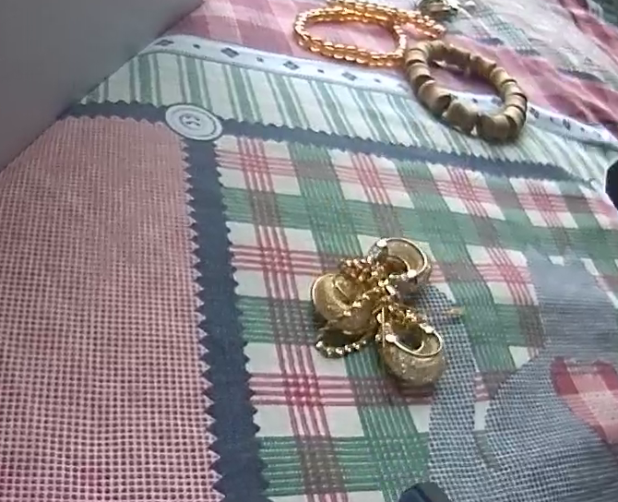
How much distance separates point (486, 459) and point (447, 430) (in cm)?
1.6

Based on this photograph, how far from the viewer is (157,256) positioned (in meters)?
0.17

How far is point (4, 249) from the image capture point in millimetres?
154

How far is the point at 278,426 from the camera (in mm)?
148

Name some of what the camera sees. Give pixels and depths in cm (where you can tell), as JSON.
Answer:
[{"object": "amber bead strand", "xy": [350, 32]}, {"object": "wooden bead bracelet", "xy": [465, 92]}, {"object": "bedspread", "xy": [68, 452], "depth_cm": 12.4}]

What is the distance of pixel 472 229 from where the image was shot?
0.24m

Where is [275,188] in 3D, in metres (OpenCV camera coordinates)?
(-0.012, -0.024, 0.217)

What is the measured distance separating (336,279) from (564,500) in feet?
0.35

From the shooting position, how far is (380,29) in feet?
1.20

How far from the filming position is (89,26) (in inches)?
7.75

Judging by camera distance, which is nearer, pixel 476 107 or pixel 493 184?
pixel 493 184

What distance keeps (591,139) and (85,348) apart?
1.172 ft

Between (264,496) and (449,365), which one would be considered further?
(449,365)

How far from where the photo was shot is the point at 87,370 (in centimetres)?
14.1

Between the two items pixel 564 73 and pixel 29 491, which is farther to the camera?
pixel 564 73

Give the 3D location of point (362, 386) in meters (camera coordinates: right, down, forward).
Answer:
(0.017, 0.040, 0.169)

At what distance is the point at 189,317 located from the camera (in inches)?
6.44

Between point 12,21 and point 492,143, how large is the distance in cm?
23.9
